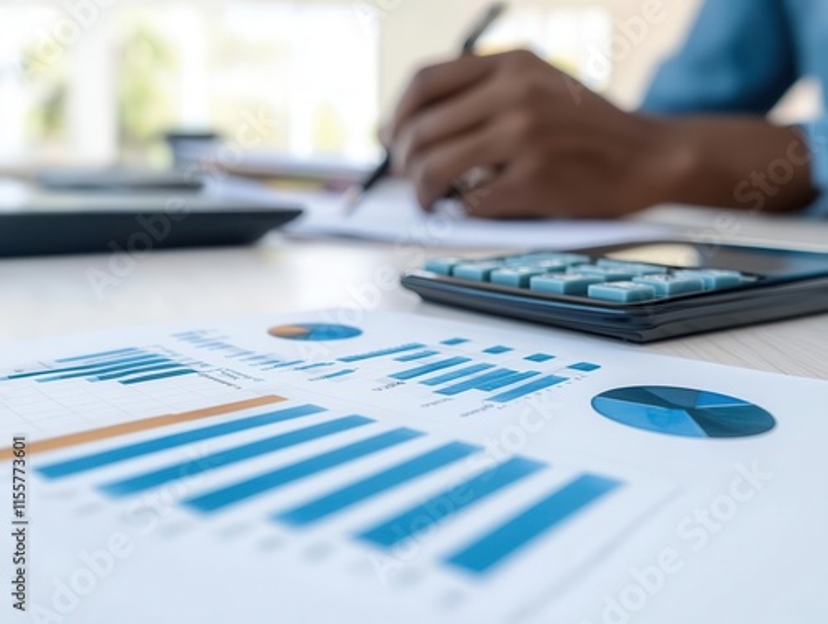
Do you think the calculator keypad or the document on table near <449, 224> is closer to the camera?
the calculator keypad

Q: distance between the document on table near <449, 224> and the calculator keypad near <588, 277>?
about 25.0 cm

